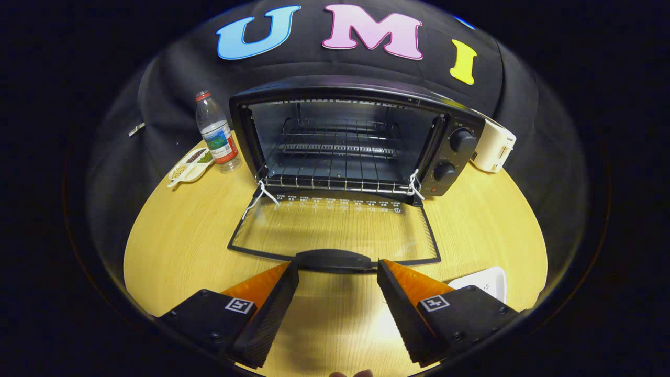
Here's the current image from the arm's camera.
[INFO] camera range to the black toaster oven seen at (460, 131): 161 mm
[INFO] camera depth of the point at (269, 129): 247 mm
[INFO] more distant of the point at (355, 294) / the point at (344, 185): the point at (344, 185)
